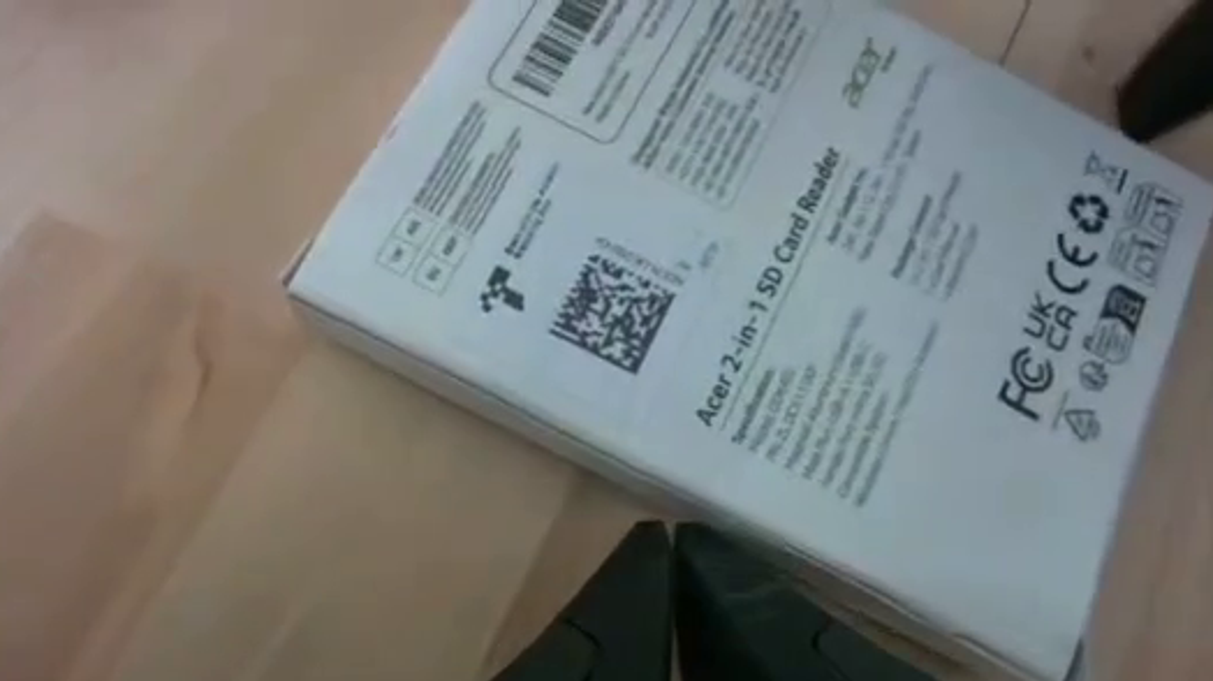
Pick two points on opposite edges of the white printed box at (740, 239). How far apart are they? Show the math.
Actual size ≈ 10.8 cm
Edge pixels: (422, 86), (1140, 431)
Size in the image = √((1140 − 422)² + (431 − 86)²) = 797 px
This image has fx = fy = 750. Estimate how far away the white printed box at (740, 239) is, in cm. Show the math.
Depth = focal length × actual size / size in the image = 750 × 10.8 / 797 = 10.2 cm
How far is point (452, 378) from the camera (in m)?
0.094
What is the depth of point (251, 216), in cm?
11.3
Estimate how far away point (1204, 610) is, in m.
0.125
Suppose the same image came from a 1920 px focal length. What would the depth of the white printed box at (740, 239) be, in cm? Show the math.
Depth = focal length × actual size / size in the image = 1920 × 10.8 / 797 = 26.0 cm
